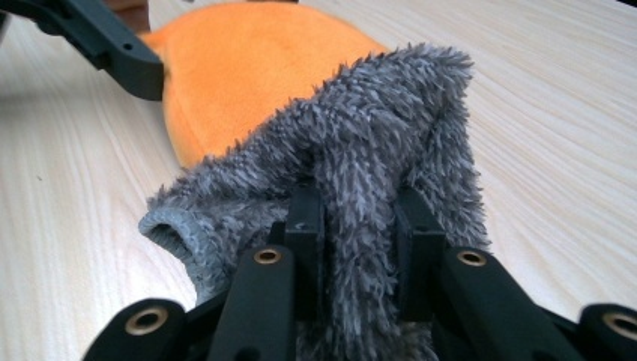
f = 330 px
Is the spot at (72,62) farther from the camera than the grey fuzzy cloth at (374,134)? yes
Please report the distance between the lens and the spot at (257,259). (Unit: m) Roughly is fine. About 0.07 meters.
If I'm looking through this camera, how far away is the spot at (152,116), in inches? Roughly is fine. Its depth is about 10 inches.
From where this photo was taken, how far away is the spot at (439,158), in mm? I'd estimate 96 millimeters.
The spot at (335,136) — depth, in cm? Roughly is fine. The camera is 9 centimeters from the spot at (335,136).
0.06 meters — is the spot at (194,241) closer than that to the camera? no
